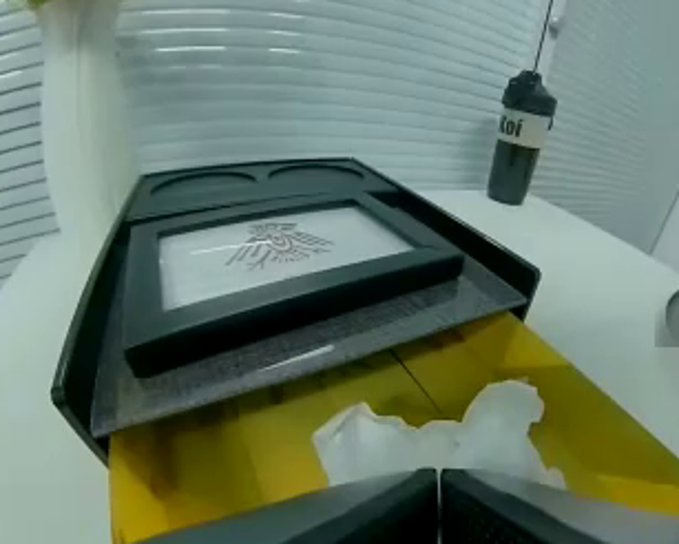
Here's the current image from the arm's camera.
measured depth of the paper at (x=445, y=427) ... 11.4 centimeters
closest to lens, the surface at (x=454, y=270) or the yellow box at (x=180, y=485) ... The yellow box at (x=180, y=485)
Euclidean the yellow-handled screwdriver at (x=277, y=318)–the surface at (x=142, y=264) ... Not in this picture
